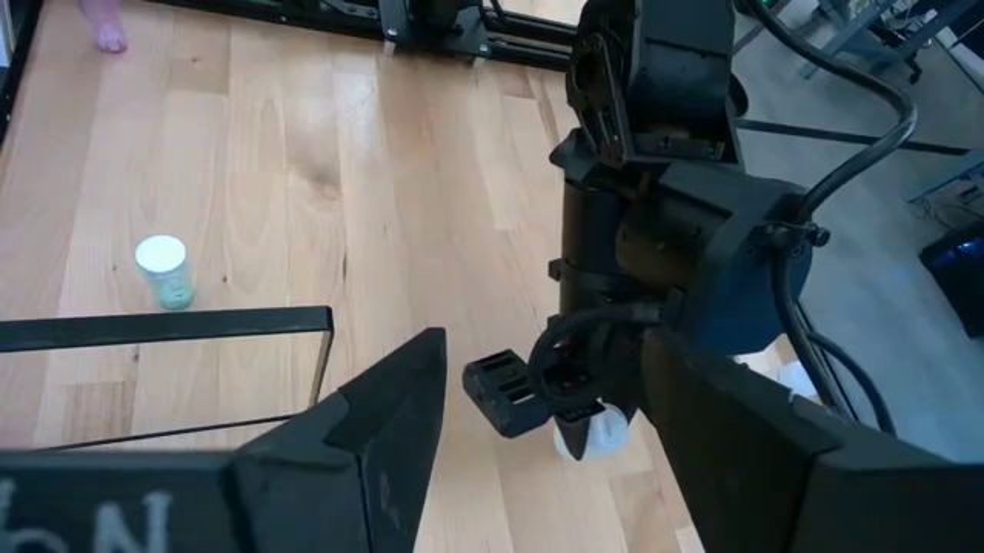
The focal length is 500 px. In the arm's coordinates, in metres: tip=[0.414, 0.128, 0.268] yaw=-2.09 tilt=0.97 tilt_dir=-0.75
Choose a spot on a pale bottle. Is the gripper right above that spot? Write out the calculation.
Pale bottle: at (605, 435)
Spot straight below the gripper: (372, 518)
Gap right in the picture ≈ 0.144 m
Gap up in the picture ≈ 0.051 m
Picture right, in the arm's axes = (cos(yaw), sin(yaw)) = (cos(-2.09), sin(-2.09)) = (-0.496, -0.868)
Picture up, in the arm's axes = (-sin(yaw), cos(yaw)) = (0.868, -0.496)
Move = gap right × picture right + gap up × picture up = 0.144 × (-0.496, -0.868) + 0.051 × (0.868, -0.496) = (-0.027, -0.150) m
New position = tip + move = (0.414, 0.128) + (-0.027, -0.150) = (0.387, -0.022) m
Length of the move = √((-0.027)² + (-0.150)²) = 0.152 m
Lined up (within 0.02 m)? 0.152 ≥ 0.02, so no
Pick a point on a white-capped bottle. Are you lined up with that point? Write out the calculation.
White-capped bottle: at (163, 269)
Spot straight below the gripper: (372, 518)
Gap right in the picture ≈ -0.151 m
Gap up in the picture ≈ 0.121 m
Picture right, in the arm's axes = (cos(yaw), sin(yaw)) = (cos(-2.09), sin(-2.09)) = (-0.496, -0.868)
Picture up, in the arm's axes = (-sin(yaw), cos(yaw)) = (0.868, -0.496)
Move = gap right × picture right + gap up × picture up = -0.151 × (-0.496, -0.868) + 0.121 × (0.868, -0.496) = (0.180, 0.071) m
New position = tip + move = (0.414, 0.128) + (0.180, 0.071) = (0.594, 0.199) m
Length of the move = √(0.180² + 0.071²) = 0.193 m
Lined up (within 0.02 m)? 0.193 ≥ 0.02, so no
